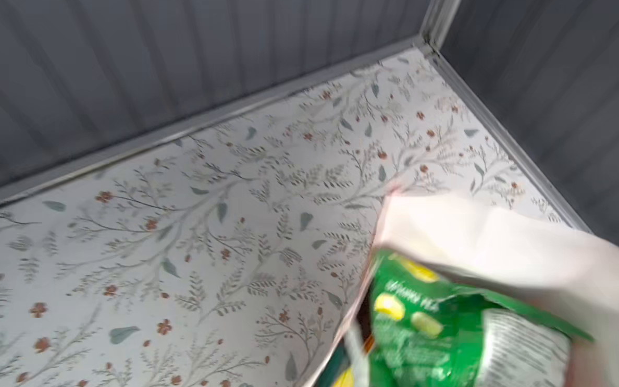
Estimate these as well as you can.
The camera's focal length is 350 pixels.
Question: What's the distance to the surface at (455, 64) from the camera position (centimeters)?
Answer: It's 73.8 centimeters away.

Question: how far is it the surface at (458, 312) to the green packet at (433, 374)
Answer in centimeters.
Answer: roughly 3.1 centimeters

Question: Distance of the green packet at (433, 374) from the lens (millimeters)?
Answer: Somewhere near 152 millimeters.

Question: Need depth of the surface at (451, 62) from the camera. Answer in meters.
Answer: About 0.745 meters from the camera.

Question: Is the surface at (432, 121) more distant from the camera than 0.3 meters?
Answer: yes

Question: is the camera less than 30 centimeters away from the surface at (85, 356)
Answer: no

